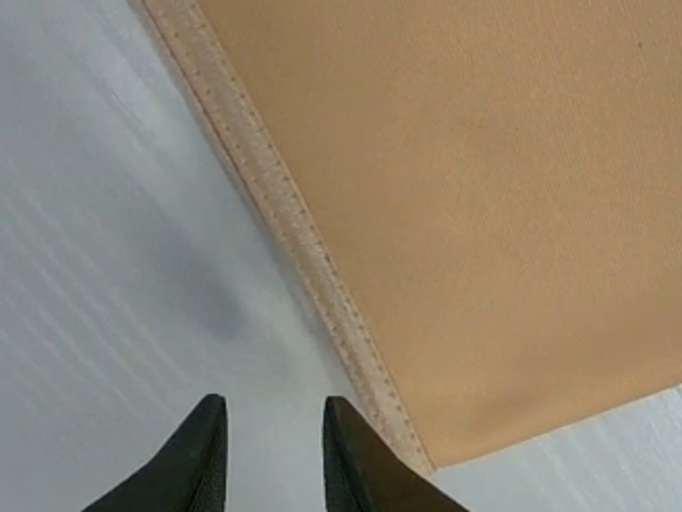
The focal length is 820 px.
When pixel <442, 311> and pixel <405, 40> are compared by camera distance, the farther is pixel <442, 311>.
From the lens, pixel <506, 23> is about 5.4 inches away.
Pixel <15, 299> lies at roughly 6.3 inches from the camera.
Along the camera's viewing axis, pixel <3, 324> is 6.4 inches out.
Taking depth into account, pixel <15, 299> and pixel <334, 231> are 2.6 inches apart.
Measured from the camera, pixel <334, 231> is 6.0 inches away.
